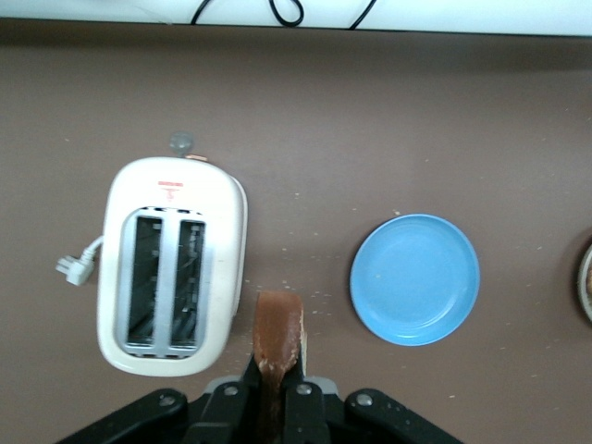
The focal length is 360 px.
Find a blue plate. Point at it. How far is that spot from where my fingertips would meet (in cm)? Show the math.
Where the fingertips would meet: at (276, 361), depth ≈ 16.4 cm
Blue plate: at (413, 281), depth ≈ 54.7 cm
Ahead = object depth − fingertip depth = 54.7 − 16.4 = 38.3 cm
Right of the fingertips ≈ 18.6 cm
Down from the fingertips ≈ 2.3 cm
Total distance = √(ahead² + right² + down²) = √(38.3² + 18.6² + 2.3²) = 42.6 cm
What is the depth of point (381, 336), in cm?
53.1
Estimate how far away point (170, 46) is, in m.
0.494
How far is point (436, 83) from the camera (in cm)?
54.3
